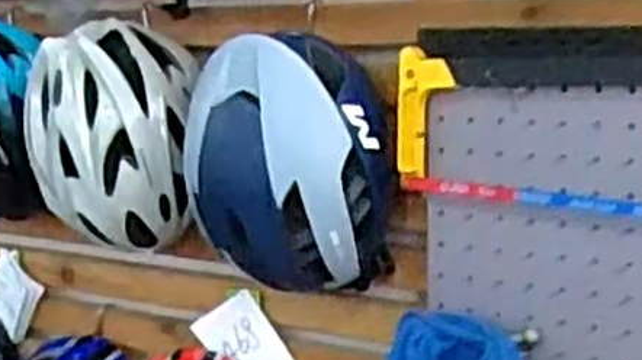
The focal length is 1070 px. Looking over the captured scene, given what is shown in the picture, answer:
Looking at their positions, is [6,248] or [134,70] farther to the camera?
[6,248]

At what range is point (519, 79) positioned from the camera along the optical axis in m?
0.961

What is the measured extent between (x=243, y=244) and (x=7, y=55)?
43.1 cm

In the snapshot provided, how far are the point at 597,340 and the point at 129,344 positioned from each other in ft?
2.143

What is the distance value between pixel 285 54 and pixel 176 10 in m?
0.241

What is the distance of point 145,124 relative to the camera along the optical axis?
44.79 inches

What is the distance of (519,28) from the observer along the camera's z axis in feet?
3.267

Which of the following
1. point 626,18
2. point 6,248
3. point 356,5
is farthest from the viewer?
point 6,248

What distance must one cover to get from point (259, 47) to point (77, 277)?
531 mm

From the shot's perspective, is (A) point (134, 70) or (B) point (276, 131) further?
(A) point (134, 70)

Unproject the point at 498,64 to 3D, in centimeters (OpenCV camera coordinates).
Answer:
(16.2, -10.5, 97.9)

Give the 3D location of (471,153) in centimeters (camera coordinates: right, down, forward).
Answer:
(14.1, -2.5, 100.4)

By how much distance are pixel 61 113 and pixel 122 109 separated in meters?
0.075

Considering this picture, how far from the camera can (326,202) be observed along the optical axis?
3.318 feet

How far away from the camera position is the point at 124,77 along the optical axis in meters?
1.136

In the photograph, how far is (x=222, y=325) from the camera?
122.2cm

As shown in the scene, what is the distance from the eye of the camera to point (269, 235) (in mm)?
1022

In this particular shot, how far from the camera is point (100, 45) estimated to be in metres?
1.150

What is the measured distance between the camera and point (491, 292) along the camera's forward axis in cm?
102.0

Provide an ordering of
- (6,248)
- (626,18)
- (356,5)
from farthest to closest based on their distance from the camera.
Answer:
(6,248), (356,5), (626,18)

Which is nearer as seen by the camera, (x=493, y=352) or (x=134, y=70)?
(x=493, y=352)

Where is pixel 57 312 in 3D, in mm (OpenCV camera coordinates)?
(-354, 178, 1443)

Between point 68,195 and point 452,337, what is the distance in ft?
1.507
